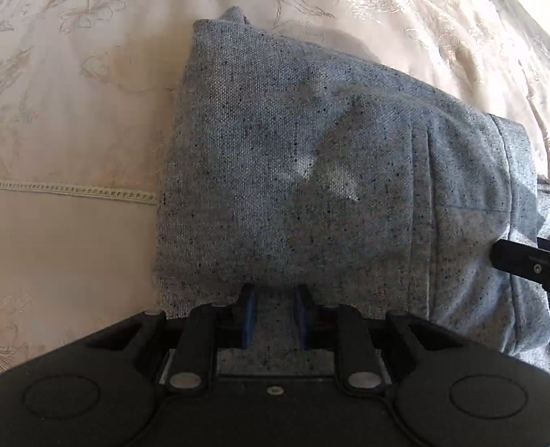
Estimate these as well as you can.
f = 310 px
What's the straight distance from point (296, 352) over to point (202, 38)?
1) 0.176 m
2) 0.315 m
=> 1
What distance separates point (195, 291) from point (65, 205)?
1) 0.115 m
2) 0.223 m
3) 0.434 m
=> 1
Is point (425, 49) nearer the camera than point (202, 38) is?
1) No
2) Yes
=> 1
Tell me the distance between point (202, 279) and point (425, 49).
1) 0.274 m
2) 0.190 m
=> 1
